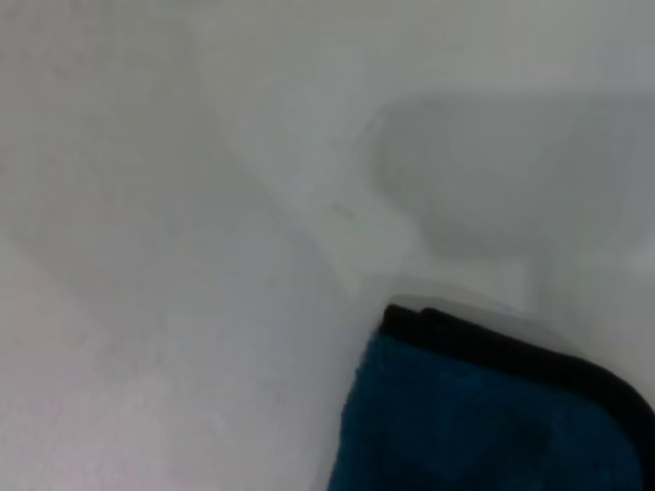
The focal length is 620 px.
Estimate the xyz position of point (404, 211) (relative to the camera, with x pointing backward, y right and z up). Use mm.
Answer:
(-192, 22, 11)

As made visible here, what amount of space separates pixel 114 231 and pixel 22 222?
2.4 centimetres

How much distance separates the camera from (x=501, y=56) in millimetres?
203

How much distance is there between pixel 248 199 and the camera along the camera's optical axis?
0.184 metres

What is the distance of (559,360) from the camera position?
7.54 inches

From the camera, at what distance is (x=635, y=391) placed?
0.193m

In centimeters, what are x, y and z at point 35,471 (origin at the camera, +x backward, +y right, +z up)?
(-16.6, -7.9, -5.9)

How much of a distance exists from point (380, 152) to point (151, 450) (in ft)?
0.357

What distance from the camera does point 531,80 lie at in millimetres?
204

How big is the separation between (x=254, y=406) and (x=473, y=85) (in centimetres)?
12.1

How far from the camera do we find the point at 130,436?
17.1cm

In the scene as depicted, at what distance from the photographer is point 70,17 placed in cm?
18.1

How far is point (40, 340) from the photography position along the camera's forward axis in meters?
0.169

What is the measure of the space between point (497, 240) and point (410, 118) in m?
0.047

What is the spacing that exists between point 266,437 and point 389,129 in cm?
9.9

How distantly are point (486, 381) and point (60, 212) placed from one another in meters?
0.132

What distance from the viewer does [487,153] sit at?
0.198 m

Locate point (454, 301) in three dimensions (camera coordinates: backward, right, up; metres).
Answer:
(-0.191, 0.037, -0.017)
